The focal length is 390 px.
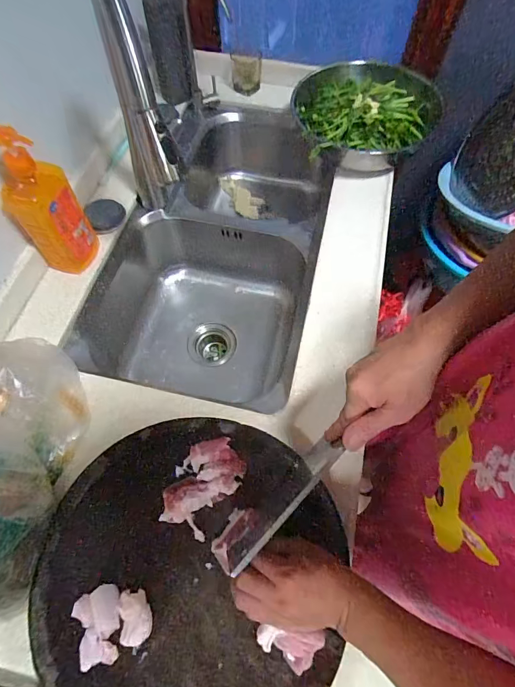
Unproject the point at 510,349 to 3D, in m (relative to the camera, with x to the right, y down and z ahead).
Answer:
(0.197, 0.004, 0.303)

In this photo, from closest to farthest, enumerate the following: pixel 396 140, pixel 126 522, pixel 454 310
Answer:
1. pixel 454 310
2. pixel 126 522
3. pixel 396 140

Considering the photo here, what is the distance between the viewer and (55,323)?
26.59 inches

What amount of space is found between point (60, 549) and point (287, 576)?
0.275m

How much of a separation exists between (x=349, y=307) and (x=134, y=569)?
505 mm

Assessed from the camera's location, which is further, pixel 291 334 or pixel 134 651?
pixel 291 334

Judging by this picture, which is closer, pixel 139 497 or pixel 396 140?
pixel 139 497

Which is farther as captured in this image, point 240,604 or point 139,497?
point 139,497

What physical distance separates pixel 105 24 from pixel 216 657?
31.42 inches

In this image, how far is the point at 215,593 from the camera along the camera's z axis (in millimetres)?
454

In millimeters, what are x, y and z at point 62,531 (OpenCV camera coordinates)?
(-238, 230, 473)

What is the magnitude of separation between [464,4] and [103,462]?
41.14 inches

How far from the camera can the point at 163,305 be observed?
3.020ft

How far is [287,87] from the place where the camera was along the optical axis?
3.148ft

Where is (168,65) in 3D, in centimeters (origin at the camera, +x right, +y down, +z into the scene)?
(-21.0, -65.8, 90.4)

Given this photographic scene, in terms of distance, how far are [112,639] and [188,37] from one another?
3.792 ft

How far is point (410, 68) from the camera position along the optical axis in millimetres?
842

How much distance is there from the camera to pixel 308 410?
585mm

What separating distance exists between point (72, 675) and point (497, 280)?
58.8 centimetres

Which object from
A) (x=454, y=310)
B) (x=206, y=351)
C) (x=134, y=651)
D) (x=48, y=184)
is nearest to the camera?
(x=454, y=310)

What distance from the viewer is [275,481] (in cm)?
50.0

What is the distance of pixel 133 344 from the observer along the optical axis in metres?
0.865

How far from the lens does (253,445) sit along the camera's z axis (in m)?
0.520
